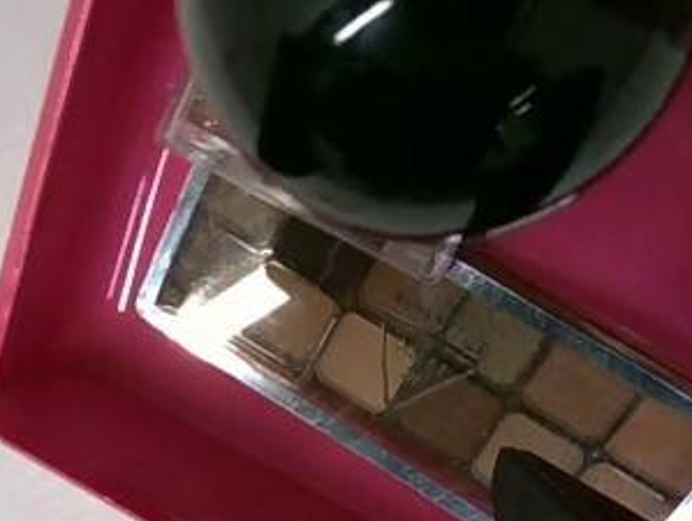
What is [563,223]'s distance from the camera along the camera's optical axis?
0.196m

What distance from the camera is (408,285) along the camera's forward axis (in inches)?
7.97

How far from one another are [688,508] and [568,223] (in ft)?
0.215

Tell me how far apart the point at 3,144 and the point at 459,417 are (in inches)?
5.48

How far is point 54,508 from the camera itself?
254 mm

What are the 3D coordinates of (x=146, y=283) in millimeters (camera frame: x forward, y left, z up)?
(217, 48, -6)

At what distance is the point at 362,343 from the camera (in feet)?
0.679

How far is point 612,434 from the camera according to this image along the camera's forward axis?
19.6 centimetres

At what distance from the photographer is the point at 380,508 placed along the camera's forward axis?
0.216 meters

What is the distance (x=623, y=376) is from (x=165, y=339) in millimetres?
108

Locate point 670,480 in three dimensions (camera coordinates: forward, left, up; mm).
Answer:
(194, -68, -47)

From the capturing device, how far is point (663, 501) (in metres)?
0.195

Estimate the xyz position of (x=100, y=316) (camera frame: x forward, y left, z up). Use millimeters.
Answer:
(228, 63, -14)

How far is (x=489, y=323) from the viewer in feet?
0.653

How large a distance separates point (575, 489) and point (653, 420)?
0.256ft

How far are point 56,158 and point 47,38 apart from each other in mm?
60

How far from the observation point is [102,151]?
20.3 cm

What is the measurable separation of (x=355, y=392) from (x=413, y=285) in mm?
28
